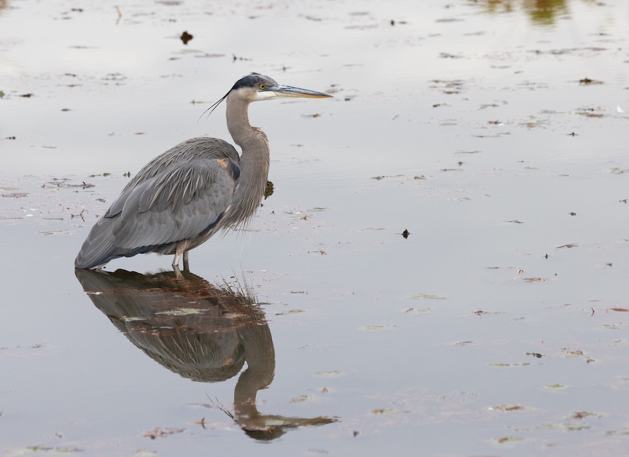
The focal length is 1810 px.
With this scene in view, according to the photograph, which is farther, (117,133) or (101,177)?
(117,133)

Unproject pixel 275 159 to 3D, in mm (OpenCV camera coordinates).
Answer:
(-421, -750, 19797)

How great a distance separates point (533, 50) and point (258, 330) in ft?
63.6

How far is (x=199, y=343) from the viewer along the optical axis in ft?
37.3

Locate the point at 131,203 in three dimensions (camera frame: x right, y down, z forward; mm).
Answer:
(-1473, -202, 14570)

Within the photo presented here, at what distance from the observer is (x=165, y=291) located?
1334cm

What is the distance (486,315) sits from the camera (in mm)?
11602

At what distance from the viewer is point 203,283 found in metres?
13.6

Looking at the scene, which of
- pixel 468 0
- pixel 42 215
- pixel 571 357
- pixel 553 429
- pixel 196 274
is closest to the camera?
pixel 553 429

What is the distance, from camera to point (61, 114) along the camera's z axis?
2458cm

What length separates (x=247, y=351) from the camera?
11.1 m

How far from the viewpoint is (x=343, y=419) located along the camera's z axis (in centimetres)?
908

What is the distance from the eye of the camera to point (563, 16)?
38094 mm

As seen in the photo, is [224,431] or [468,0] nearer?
[224,431]

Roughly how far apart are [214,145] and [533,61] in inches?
559

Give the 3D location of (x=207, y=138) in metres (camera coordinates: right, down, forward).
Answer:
(-0.89, -0.75, 15.14)

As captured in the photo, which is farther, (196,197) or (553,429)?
(196,197)

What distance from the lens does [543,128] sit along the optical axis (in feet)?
68.6

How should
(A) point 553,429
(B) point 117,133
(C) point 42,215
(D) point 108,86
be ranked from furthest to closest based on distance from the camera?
1. (D) point 108,86
2. (B) point 117,133
3. (C) point 42,215
4. (A) point 553,429

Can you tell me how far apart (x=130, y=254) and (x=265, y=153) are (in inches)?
61.4

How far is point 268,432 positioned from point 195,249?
686 cm

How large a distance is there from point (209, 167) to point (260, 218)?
5.60 ft

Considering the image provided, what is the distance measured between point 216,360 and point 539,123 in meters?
10.9
